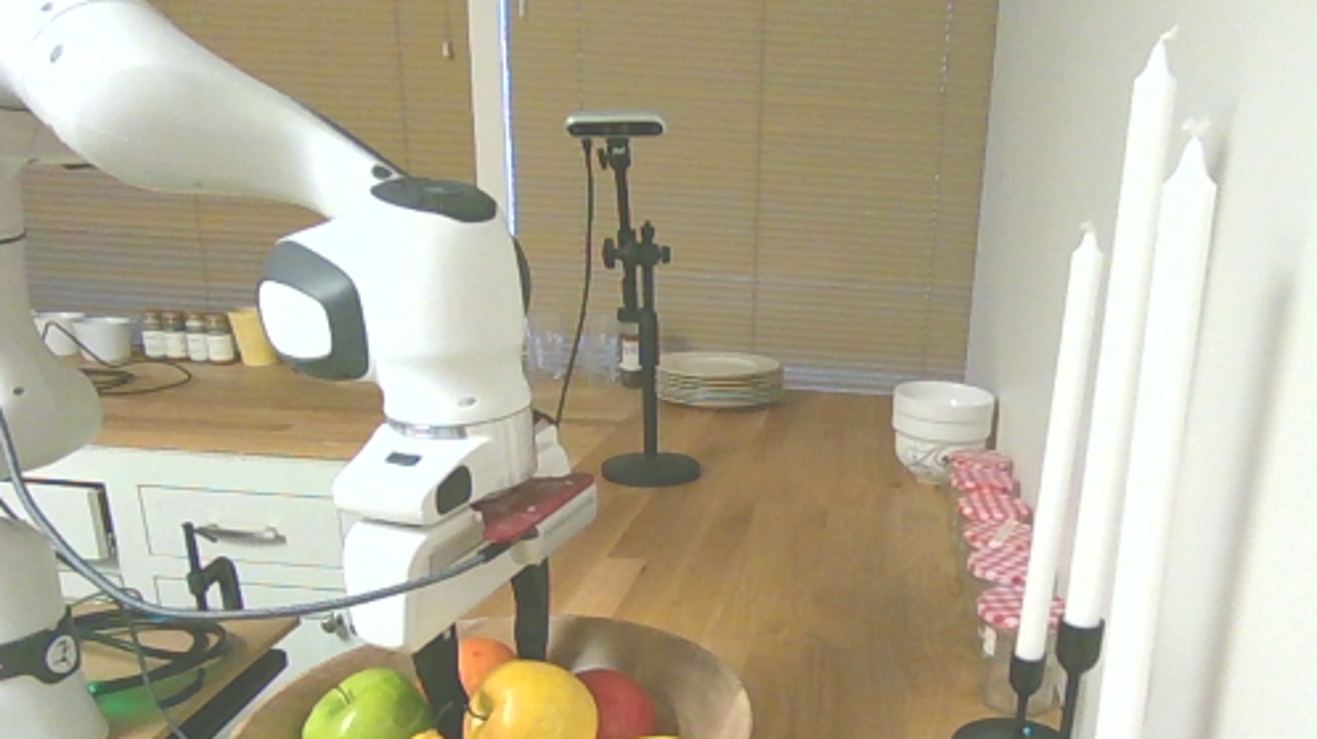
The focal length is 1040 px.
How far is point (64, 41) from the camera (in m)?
0.660
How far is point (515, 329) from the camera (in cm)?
60.9
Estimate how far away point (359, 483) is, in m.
0.582
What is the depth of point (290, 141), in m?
0.722
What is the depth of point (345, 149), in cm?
72.9
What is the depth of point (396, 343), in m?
0.585
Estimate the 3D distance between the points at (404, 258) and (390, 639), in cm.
21.4
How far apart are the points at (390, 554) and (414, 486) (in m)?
0.041
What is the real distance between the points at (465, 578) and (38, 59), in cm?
43.6
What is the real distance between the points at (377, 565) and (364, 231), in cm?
18.6
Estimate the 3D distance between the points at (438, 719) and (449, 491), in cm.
17.5
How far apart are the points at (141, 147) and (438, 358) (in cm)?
29.2
